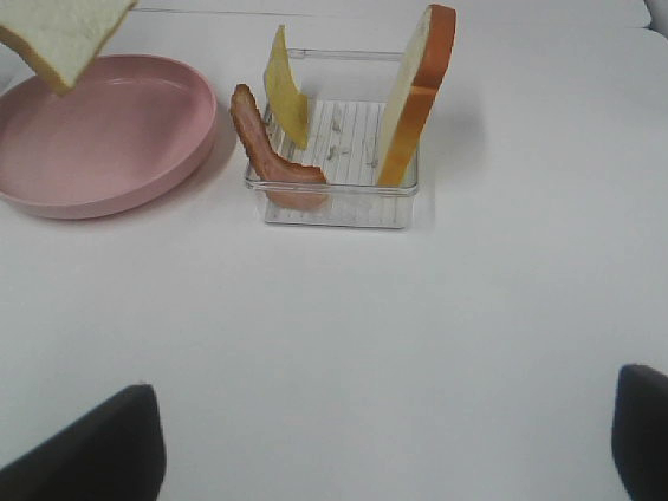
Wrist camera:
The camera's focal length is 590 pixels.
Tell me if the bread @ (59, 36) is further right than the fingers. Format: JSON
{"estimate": false}
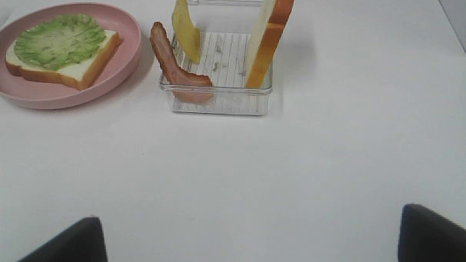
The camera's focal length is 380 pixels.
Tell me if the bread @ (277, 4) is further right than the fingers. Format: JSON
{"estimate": true}
